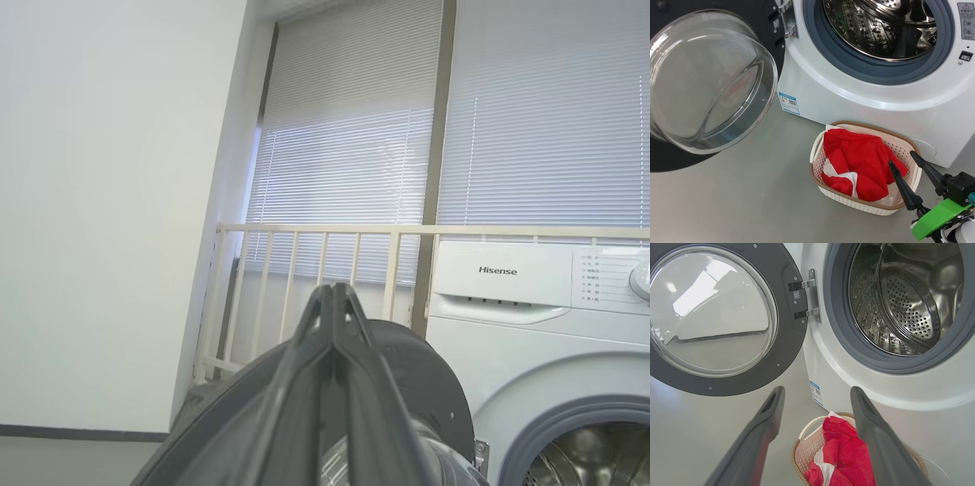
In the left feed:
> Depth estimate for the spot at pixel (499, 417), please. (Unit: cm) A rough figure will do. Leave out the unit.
44
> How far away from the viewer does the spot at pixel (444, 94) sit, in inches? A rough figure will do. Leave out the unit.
58
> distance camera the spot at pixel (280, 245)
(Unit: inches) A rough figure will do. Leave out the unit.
66
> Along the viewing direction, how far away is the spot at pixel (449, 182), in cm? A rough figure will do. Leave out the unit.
140
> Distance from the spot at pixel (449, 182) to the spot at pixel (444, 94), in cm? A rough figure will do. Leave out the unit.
42
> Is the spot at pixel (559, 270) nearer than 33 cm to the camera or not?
No.
